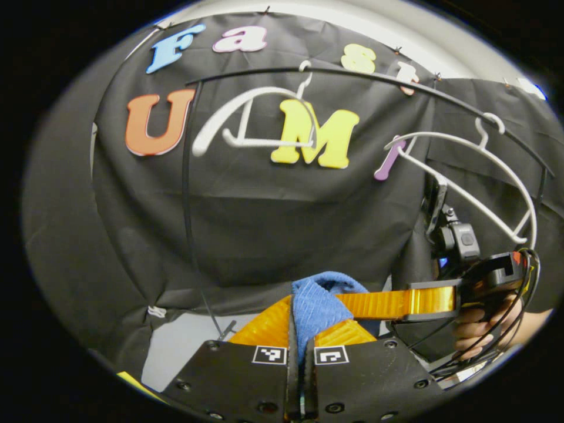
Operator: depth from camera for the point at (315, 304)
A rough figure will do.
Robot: 12 cm
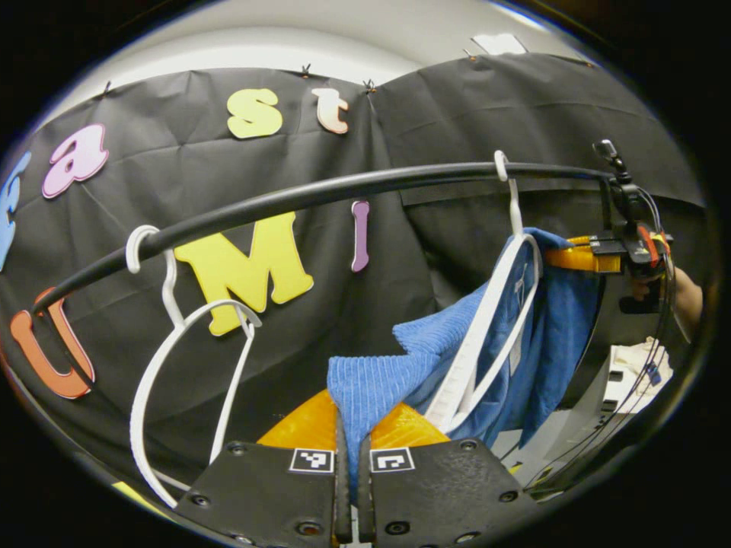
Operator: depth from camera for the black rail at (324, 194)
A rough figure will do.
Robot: 15 cm
